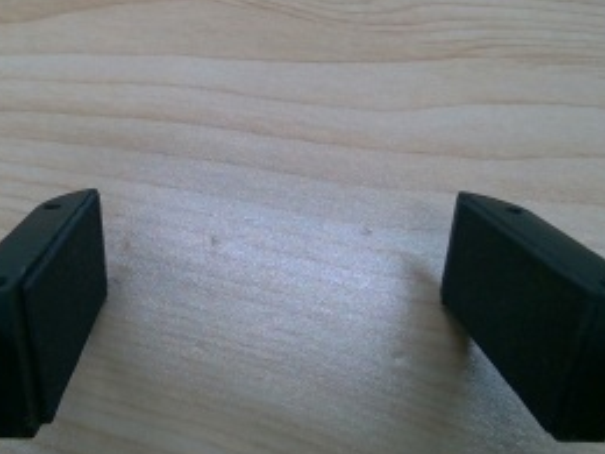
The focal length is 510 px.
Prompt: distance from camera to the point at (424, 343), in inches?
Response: Around 4.1 in

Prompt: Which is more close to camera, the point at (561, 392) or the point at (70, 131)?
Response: The point at (561, 392)

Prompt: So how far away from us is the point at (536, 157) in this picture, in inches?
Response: Around 5.0 in

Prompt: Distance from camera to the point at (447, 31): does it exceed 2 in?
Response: Yes

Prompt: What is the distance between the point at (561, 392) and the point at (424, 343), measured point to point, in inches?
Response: Around 1.4 in

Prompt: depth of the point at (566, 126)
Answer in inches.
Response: Around 5.2 in

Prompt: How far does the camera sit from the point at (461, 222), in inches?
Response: Around 3.5 in

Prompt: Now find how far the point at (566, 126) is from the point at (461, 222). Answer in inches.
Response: Around 2.5 in

